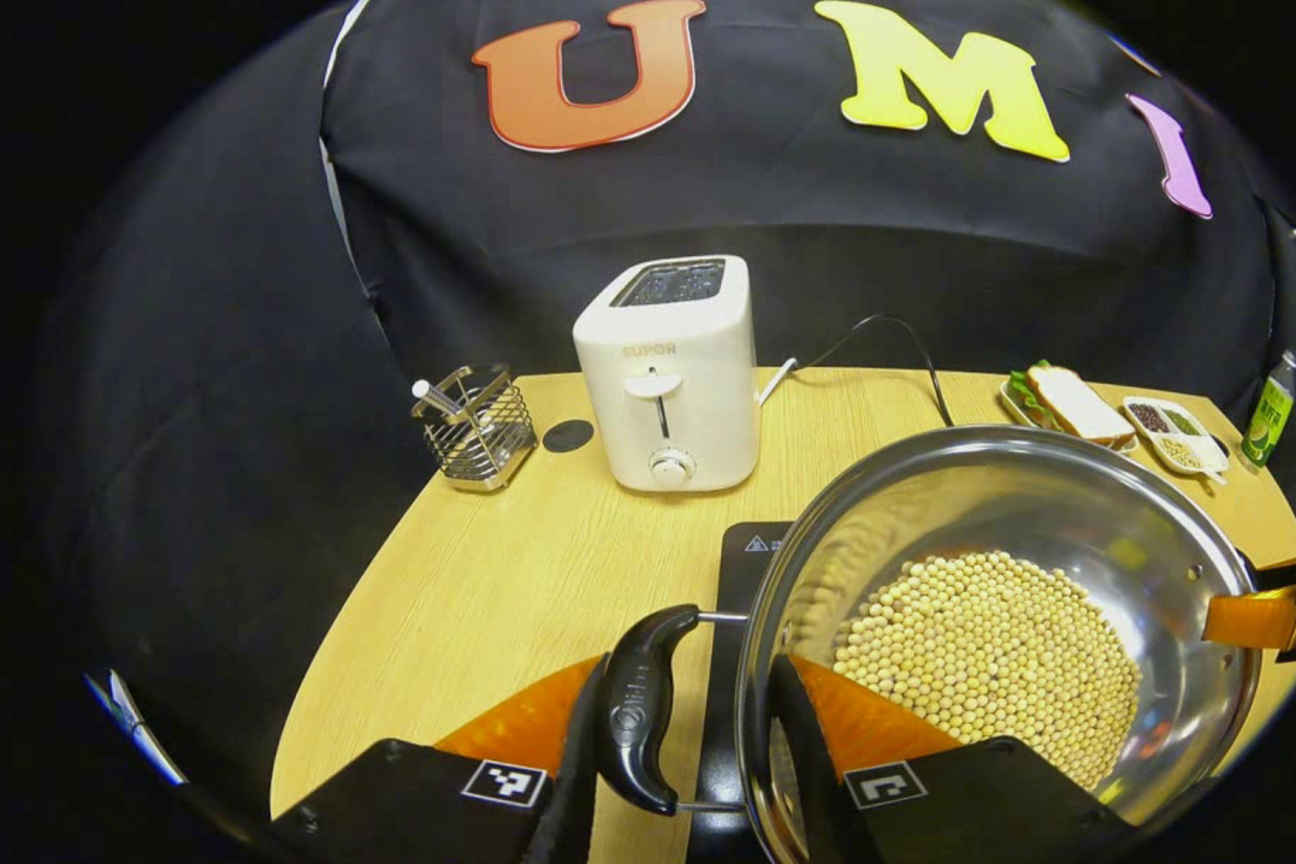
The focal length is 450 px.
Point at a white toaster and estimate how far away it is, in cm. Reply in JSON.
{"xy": [669, 371], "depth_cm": 27.0}
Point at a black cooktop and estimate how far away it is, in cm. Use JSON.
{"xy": [749, 553], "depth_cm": 24.6}
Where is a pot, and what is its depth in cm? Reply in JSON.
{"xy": [1082, 520], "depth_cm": 18.8}
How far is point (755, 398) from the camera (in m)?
0.327
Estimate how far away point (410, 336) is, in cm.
53.2
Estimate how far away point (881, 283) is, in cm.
49.1
